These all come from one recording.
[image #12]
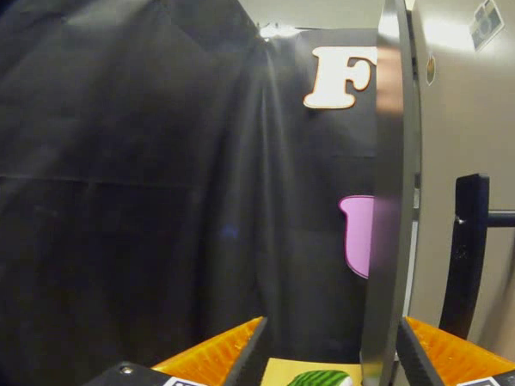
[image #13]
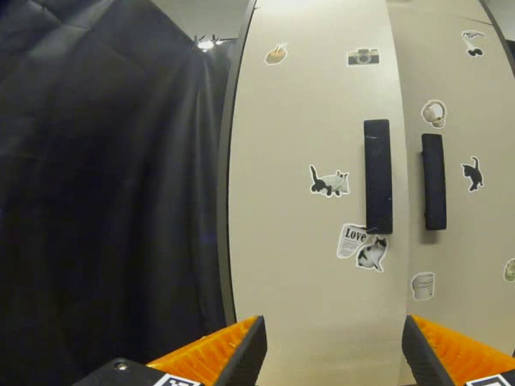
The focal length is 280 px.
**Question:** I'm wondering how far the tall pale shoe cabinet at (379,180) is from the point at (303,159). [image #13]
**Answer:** 9.3 centimeters.

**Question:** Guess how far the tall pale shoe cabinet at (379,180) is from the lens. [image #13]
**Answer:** 26.0 centimeters.

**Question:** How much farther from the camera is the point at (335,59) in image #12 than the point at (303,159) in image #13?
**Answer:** 43.1 centimeters.

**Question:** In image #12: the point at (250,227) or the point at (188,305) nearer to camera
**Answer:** The point at (188,305).

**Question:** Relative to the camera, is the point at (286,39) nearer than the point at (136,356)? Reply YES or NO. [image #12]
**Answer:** NO.

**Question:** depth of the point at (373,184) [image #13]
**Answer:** 26.3 centimeters.

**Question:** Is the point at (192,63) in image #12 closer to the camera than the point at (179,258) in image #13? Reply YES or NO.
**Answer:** YES.

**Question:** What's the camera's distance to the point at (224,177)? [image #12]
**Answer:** 73.5 centimeters.

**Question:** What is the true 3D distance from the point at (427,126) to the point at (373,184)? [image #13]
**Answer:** 16.5 centimeters.

